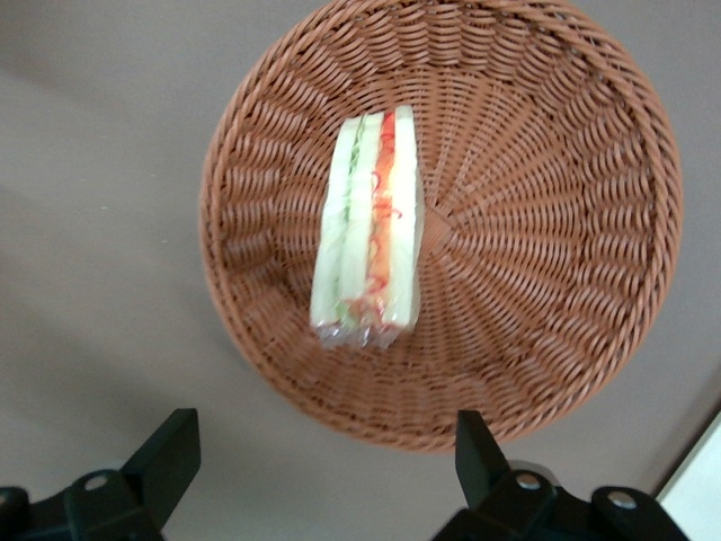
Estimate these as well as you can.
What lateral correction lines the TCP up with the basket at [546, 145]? 13.6 cm to the right
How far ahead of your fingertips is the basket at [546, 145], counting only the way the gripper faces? Around 14.9 cm
